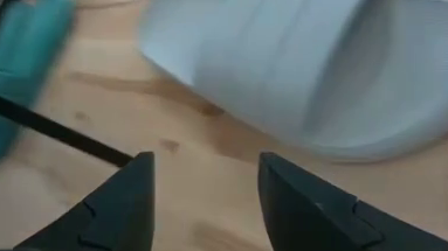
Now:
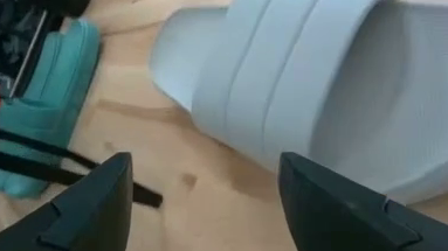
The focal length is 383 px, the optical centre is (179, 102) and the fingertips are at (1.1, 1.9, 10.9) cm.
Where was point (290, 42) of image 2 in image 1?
[293, 19]
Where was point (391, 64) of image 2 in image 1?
[377, 44]
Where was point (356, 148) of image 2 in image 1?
[344, 111]
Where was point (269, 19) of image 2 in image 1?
out of view
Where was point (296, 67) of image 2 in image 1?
[297, 40]
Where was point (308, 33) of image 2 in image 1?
[312, 10]
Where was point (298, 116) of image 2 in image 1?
[301, 81]
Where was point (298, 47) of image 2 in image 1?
[300, 23]
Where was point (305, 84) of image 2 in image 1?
[307, 54]
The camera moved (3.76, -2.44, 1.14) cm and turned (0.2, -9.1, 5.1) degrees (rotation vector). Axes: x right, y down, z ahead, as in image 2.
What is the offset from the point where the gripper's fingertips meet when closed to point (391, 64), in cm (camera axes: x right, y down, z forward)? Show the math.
Match in image 1: (377, 44)
Lens distortion: small
Corrected for the turn = (377, 44) rotated by (-0.2, 9.1, -5.1) degrees = (455, 17)
Disparity in x = 455 - 391 = 64 px
Pixels from centre = 455 - 179 = 276 px
Depth = (focal length * move right - pixels from centre * move ahead) / disparity = (383 * 3.76 - 276 * 1.14) / 64 = (1440.08 - 314.64) / 64 = 1125.44 / 64 = 17.6 cm
Right of the camera = (x - centre x) * depth / focal length = (391 - 179) * 17.6 / 383 = 9.7 cm
Down from the camera = (y - centre y) * depth / focal length = (64 - 102) * 17.6 / 383 = -1.7 cm
Offset = (right, down, depth) - fingertips = (9.7, -1.7, 17.6) - (1.1, 1.9, 10.9) = (8.6, -3.6, 6.7) cm
Would the fingertips close on that exact spot? no
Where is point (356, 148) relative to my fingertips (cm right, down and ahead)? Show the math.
Match in image 1: (344, 111)
Lens distortion: small
Corrected for the turn = (344, 111) rotated by (-0.2, 9.1, -5.1) degrees = (422, 94)
Disparity in x = 422 - 356 = 66 px
Pixels from centre = 422 - 179 = 243 px
Depth = (focal length * move right - pixels from centre * move ahead) / disparity = (383 * 3.76 - 243 * 1.14) / 66 = (1440.08 - 277.02) / 66 = 1163.06 / 66 = 17.6 cm
Right of the camera = (x - centre x) * depth / focal length = (356 - 179) * 17.6 / 383 = 8.1 cm
Down from the camera = (y - centre y) * depth / focal length = (148 - 102) * 17.6 / 383 = 2.1 cm
Offset = (right, down, depth) - fingertips = (8.1, 2.1, 17.6) - (1.1, 1.9, 10.9) = (7.0, 0.2, 6.7) cm
Would the fingertips close on that exact spot? no
